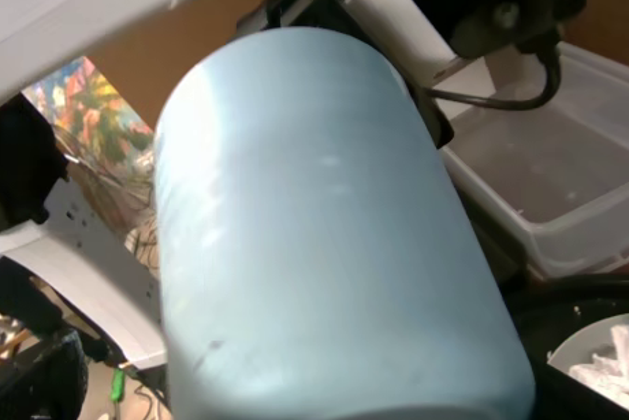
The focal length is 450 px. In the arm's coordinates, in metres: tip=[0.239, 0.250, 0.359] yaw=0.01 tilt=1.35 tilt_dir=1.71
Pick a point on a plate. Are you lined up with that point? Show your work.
Plate: at (576, 344)
Going straight down, the gripper lands: below the image
Error right in the image ≈ 0.097 m
Error up in the image ≈ 0.161 m
Image right, in the arm's axes = (cos(yaw), sin(yaw)) = (cos(0.01), sin(0.01)) = (1.000, 0.010)
Image up, in the arm's axes = (-sin(yaw), cos(yaw)) = (-0.010, 1.000)
Move = error right × image right + error up × image up = 0.097 × (1.000, 0.010) + 0.161 × (-0.010, 1.000) = (0.095, 0.162) m
Goal = tip + move = (0.239, 0.250) + (0.095, 0.162) = (0.334, 0.412) m
Length of the move = √(0.095² + 0.162²) = 0.188 m
Lined up (within 0.02 m)? 0.188 ≥ 0.02, so no
